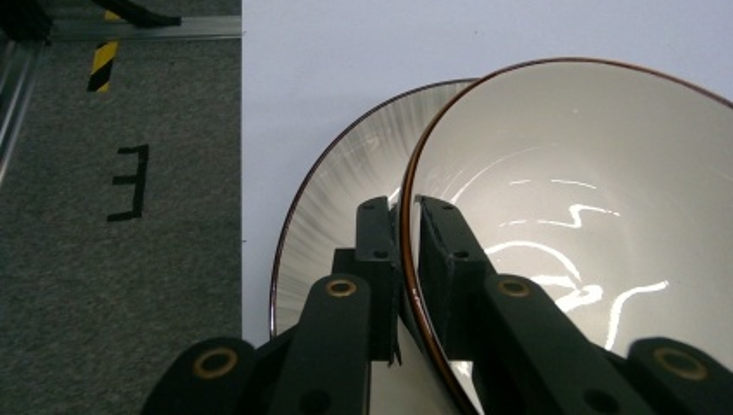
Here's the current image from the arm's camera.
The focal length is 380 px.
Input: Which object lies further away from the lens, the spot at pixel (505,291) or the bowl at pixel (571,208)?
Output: The bowl at pixel (571,208).
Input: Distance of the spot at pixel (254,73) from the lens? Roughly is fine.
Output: 0.19 meters.
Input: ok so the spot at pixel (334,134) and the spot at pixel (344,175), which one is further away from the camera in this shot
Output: The spot at pixel (334,134).
